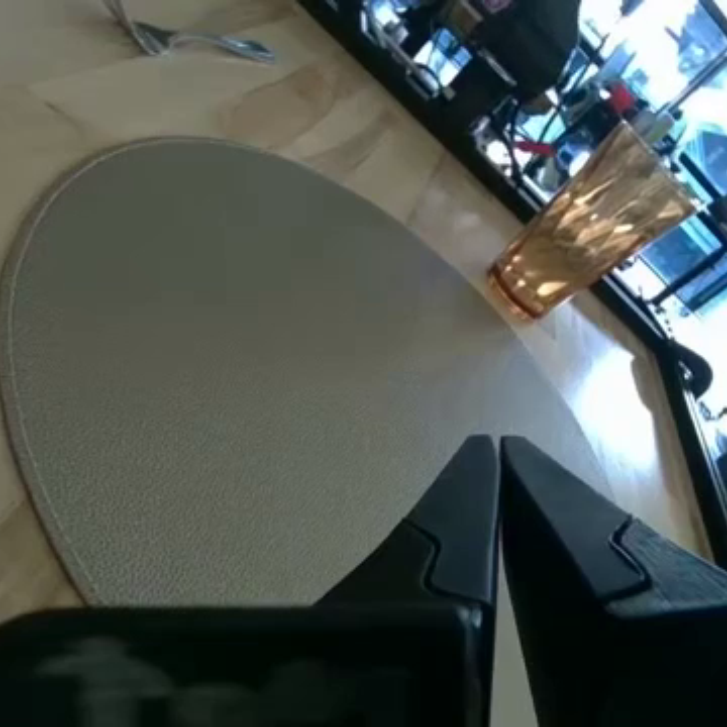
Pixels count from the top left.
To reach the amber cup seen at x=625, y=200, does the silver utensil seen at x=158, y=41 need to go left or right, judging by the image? Right.
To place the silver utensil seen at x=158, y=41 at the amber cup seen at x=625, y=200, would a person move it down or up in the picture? Down.
